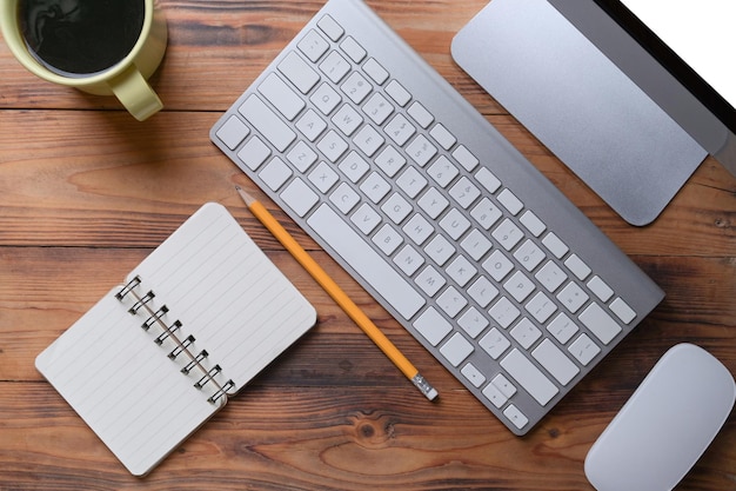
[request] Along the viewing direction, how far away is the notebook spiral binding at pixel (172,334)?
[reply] 78.7 centimetres.
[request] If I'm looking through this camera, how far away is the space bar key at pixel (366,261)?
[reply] 78.3 centimetres.
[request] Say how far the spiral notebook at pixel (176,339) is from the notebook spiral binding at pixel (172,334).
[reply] 0.4 centimetres.
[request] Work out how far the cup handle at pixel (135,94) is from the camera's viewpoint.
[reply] 73.4 centimetres.
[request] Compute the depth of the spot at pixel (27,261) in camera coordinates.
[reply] 79.9 centimetres.
